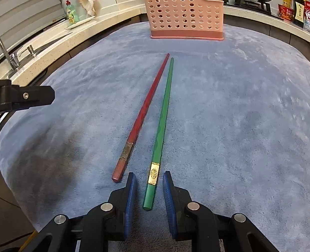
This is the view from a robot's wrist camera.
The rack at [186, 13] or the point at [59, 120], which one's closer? the point at [59, 120]
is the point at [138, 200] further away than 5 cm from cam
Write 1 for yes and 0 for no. 1
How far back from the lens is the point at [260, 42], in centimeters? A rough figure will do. 31 cm
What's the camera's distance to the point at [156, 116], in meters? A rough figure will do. 0.17 m
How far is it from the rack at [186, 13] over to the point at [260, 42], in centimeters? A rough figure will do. 22 cm
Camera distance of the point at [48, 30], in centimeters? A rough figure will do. 71 cm
